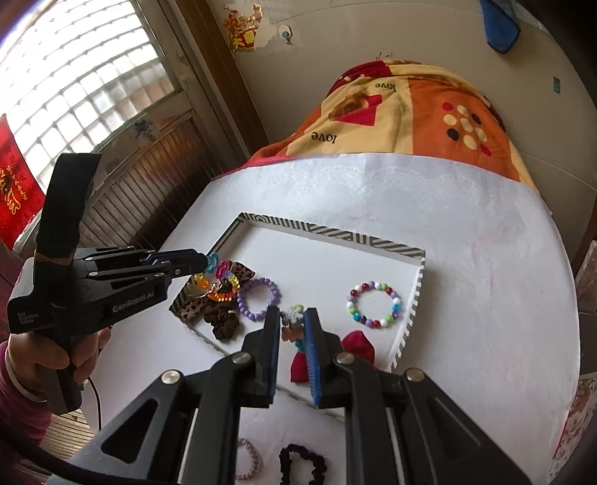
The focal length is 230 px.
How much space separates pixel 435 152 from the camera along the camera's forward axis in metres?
0.31

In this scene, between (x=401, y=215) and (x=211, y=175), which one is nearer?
(x=401, y=215)

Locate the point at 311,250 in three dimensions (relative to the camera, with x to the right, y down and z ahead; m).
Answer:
(0.037, -0.007, 0.361)

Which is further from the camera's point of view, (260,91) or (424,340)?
(260,91)

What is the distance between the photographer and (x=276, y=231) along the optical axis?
0.41 meters

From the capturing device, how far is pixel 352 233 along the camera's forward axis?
0.32 m

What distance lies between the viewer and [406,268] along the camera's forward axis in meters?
0.29

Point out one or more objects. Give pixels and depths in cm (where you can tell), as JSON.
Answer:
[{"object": "brown scrunchie", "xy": [224, 321], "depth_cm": 31.1}, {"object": "multicoloured bead bracelet", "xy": [375, 304]}, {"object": "red bow", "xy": [358, 347], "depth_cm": 21.8}, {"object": "purple bead bracelet", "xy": [259, 293]}, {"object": "black scrunchie", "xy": [300, 466]}, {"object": "pink spiral hair tie", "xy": [248, 463]}]

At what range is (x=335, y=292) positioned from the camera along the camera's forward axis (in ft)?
1.00

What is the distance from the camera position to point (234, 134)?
2.370 feet

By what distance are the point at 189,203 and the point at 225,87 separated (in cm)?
41.6

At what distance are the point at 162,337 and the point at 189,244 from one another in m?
0.21

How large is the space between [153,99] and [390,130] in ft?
2.01

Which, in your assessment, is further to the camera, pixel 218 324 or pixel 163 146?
pixel 163 146

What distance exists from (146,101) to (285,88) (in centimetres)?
43.4

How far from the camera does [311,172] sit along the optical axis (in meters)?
0.41

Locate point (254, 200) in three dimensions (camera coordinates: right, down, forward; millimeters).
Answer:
(-69, -111, 457)

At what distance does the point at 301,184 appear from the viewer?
16.34 inches
